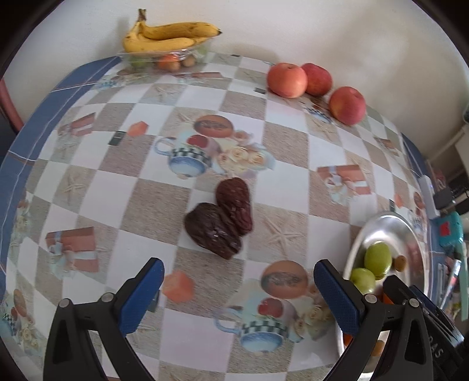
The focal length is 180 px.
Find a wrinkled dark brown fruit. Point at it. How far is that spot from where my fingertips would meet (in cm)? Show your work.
Where the fingertips would meet: at (237, 253), depth ≈ 13.1 cm
Wrinkled dark brown fruit: at (207, 224), depth ≈ 13.7 cm
Ahead = object depth - fingertip depth = 13.7 - 13.1 = 0.6 cm
Right of the fingertips ≈ -2.3 cm
Down from the fingertips ≈ -2.1 cm
Distance = √(ahead² + right² + down²) = √(0.6² + (-2.3)² + (-2.1)²) = 3.2 cm
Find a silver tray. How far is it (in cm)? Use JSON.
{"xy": [388, 228], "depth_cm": 18.7}
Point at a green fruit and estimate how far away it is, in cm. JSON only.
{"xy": [362, 277], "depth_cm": 13.8}
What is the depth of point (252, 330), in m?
0.137
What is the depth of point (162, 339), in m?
0.121
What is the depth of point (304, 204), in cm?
19.3
